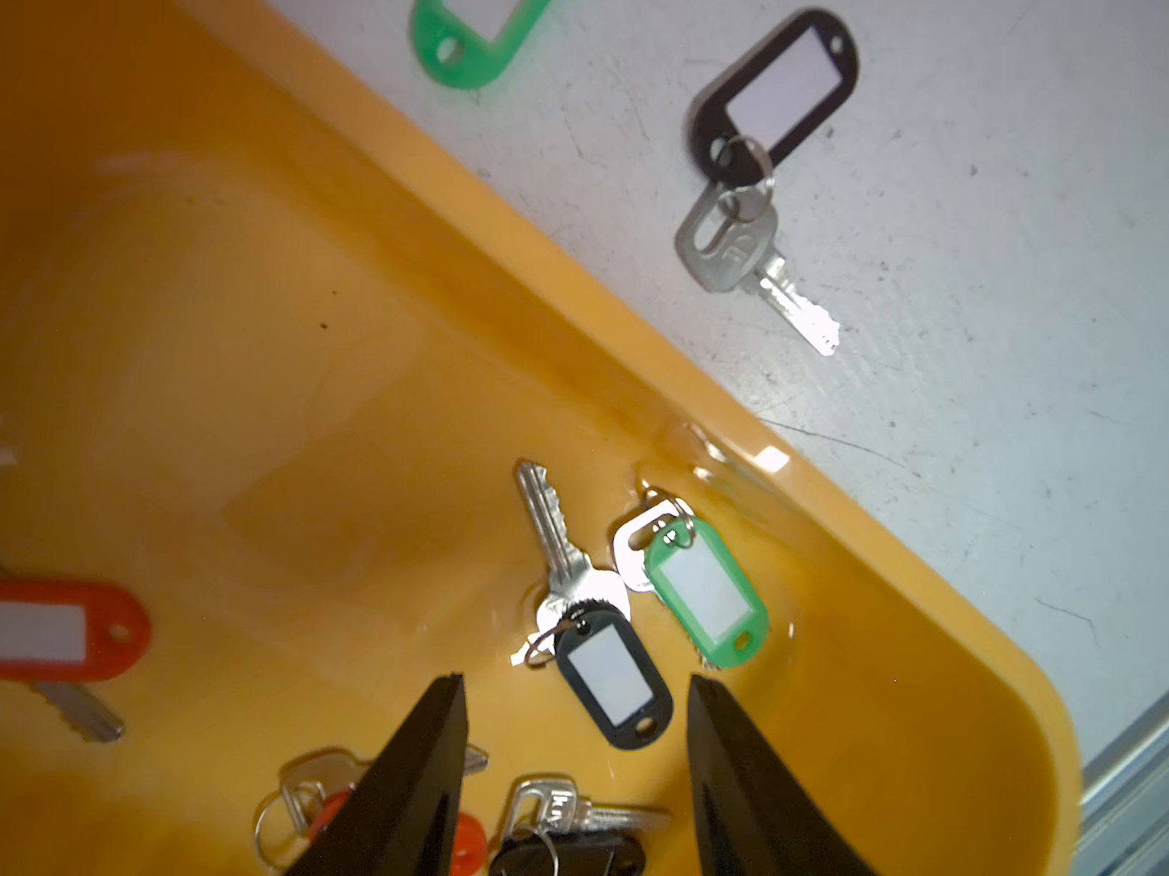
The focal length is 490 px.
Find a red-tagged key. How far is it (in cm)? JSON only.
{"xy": [8, 649], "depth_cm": 10.8}
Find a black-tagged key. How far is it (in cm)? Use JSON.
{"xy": [602, 658], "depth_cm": 13.3}
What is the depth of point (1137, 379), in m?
0.155
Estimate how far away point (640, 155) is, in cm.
11.6
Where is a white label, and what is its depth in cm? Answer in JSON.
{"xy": [782, 95], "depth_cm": 11.8}
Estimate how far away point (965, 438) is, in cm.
14.8
